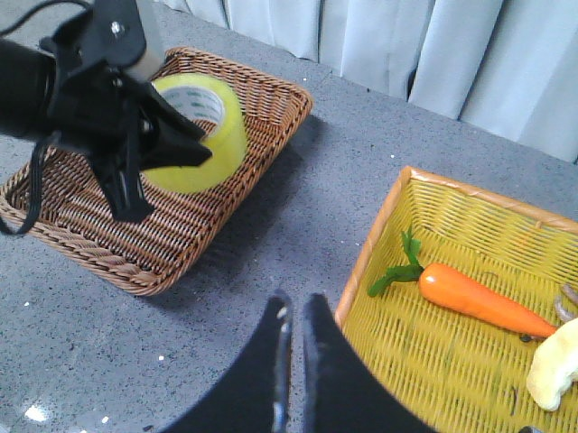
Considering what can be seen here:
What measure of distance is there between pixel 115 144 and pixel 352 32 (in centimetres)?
42.8

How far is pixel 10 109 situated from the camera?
24.7cm

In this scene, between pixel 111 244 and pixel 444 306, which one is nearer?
pixel 444 306

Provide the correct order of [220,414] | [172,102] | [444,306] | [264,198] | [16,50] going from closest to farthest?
[220,414] < [16,50] < [172,102] < [444,306] < [264,198]

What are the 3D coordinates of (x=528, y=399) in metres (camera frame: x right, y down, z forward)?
(0.221, 0.180, 0.417)

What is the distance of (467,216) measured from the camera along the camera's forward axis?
1.632ft

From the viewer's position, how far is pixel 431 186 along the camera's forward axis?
0.500 m

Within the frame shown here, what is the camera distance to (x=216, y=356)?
44.6 cm

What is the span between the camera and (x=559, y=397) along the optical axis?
0.397 m

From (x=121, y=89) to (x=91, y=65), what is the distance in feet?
0.102

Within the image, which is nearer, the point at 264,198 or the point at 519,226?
the point at 519,226

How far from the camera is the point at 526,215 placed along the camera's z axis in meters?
0.470

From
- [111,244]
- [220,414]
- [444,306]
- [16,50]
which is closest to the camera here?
[220,414]

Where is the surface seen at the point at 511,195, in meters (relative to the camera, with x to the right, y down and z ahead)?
(0.279, -0.015, 0.568)

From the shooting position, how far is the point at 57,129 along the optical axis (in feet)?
0.893

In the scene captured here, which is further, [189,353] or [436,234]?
[436,234]

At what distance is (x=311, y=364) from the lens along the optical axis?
0.267 feet

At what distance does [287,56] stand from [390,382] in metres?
0.532

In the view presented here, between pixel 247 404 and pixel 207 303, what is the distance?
0.425 meters

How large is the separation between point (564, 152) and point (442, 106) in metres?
0.170

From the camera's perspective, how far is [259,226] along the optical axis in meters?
0.539

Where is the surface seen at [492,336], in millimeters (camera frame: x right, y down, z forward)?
(202, 132, 451)

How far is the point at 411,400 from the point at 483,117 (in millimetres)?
410
